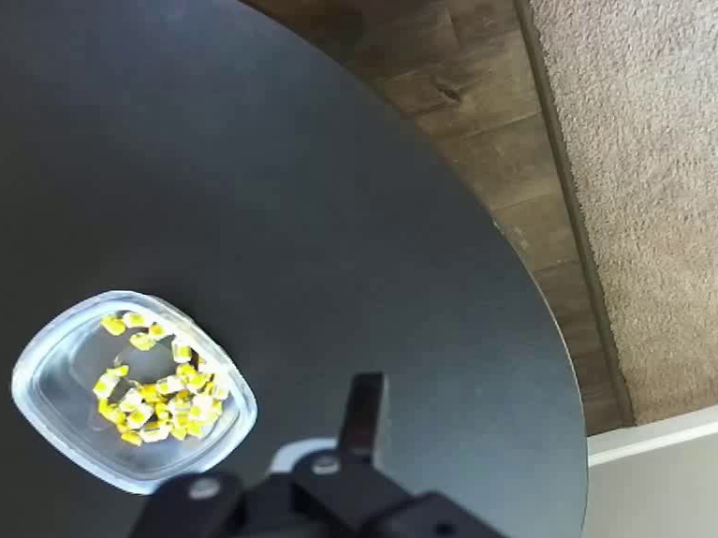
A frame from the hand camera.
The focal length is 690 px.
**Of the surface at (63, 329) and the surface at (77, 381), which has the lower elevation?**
the surface at (77, 381)

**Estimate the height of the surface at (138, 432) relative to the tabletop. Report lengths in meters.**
0.029 metres

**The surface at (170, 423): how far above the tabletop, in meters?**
0.023 metres

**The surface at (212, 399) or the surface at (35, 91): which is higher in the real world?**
the surface at (212, 399)

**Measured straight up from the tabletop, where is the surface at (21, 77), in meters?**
0.000 metres

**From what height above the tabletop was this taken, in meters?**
0.548 metres

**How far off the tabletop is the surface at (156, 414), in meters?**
0.024 metres

